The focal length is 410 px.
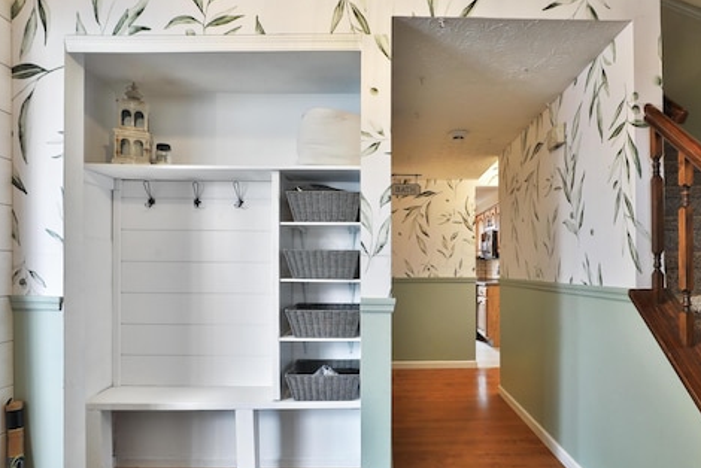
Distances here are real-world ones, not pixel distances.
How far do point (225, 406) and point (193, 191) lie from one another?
1.08 m

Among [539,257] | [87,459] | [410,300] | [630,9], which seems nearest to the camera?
[630,9]

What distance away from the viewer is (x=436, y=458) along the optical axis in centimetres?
225

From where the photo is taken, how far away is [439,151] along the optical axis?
3443 mm

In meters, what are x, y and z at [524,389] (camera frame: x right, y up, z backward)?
(1.25, -1.12, -2.80)

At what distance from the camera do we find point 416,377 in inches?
157

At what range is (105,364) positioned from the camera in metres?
2.11

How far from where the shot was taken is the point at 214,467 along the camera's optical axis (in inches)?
85.4

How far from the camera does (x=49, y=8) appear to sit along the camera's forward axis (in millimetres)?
1760

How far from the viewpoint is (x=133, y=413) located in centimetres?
220

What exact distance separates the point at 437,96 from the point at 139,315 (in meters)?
1.99

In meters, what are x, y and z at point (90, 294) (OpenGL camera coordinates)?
(-1.21, -0.29, -2.02)

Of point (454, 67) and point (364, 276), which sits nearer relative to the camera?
point (364, 276)

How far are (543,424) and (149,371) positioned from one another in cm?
232

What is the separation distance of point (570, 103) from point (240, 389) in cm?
227

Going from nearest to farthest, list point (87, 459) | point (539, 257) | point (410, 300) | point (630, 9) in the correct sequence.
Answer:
point (630, 9), point (87, 459), point (539, 257), point (410, 300)

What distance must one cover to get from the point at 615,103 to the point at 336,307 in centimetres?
160

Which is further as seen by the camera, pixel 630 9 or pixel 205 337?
pixel 205 337

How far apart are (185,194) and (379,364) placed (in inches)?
52.9

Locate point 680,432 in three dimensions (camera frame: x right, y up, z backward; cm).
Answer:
(115, -69, -130)

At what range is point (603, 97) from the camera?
5.90ft

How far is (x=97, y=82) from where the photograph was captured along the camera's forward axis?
216 cm

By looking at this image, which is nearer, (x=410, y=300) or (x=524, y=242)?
(x=524, y=242)
